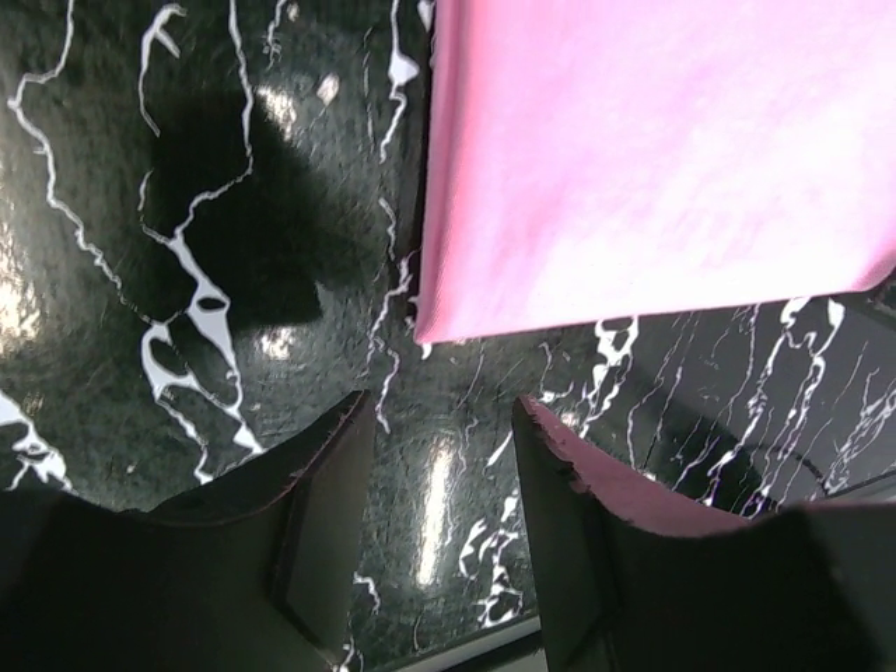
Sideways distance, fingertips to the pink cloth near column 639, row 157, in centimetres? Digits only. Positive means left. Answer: -6
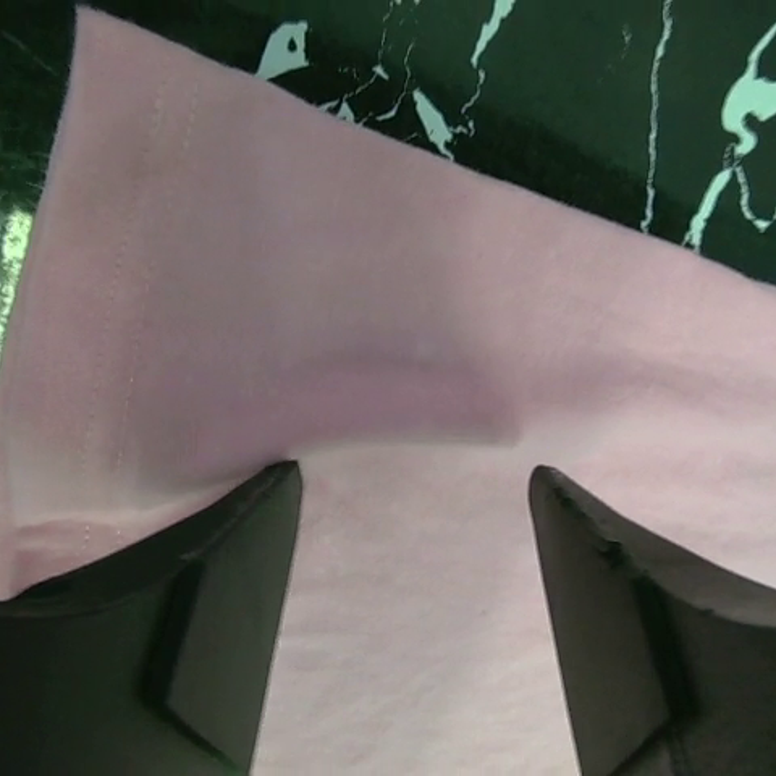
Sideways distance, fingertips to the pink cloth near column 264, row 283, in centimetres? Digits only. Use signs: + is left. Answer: +3
